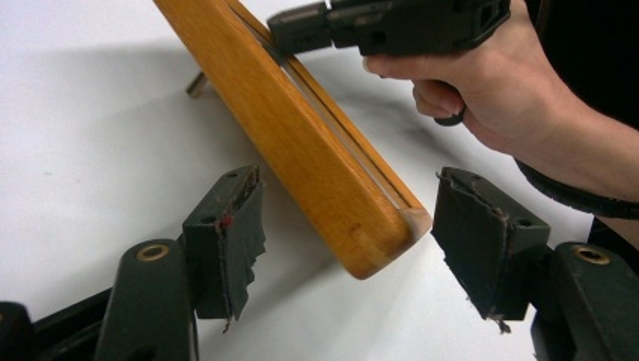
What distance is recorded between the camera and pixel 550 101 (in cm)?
18.8

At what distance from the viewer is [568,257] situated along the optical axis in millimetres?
64

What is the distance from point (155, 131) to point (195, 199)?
0.048 metres

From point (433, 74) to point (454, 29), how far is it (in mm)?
30

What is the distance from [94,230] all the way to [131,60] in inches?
4.61

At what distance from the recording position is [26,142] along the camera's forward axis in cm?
15.0

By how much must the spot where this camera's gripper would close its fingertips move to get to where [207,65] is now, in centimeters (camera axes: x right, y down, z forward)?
(-5.2, -5.1, 0.8)

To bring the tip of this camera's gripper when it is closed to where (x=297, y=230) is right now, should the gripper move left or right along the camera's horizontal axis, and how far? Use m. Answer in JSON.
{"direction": "left", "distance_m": 0.021}

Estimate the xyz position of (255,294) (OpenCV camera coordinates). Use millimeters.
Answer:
(-29, 52, 149)

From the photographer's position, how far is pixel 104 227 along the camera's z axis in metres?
0.141

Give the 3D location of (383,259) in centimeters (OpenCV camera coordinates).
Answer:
(1.8, 2.3, 9.4)

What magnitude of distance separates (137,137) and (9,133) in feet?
0.169

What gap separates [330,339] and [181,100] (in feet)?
0.522

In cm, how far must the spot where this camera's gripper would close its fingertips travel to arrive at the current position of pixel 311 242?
6.8

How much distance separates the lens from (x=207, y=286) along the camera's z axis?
0.243ft

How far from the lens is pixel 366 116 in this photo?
263 millimetres

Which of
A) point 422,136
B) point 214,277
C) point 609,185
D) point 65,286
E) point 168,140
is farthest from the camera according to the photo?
point 422,136

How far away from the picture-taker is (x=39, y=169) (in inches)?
5.71

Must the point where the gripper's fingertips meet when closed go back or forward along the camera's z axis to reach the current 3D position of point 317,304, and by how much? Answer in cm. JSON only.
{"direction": "forward", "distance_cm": 4.3}

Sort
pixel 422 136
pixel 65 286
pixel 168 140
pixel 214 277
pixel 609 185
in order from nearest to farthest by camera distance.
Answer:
pixel 214 277 < pixel 65 286 < pixel 168 140 < pixel 609 185 < pixel 422 136

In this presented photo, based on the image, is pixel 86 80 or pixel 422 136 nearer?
pixel 86 80

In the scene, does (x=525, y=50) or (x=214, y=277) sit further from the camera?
(x=525, y=50)

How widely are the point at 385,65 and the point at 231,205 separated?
5.73 inches

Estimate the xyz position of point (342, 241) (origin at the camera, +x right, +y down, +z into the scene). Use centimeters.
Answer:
(0.7, 1.8, 9.8)

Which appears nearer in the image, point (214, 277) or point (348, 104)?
point (214, 277)

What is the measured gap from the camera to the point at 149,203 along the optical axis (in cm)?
15.4

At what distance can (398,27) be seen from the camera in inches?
6.59
